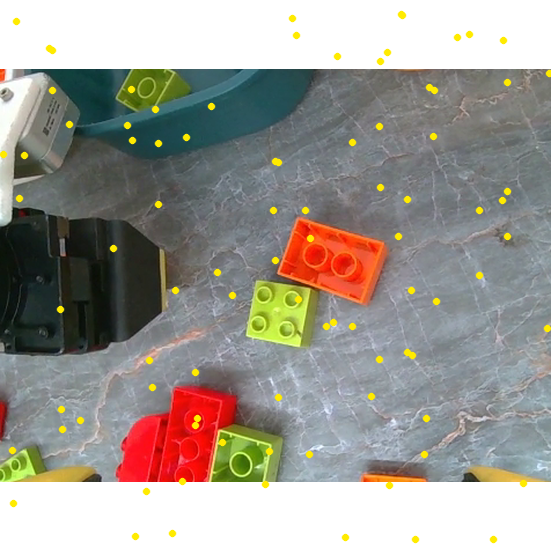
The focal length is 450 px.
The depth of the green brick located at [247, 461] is ten inches.
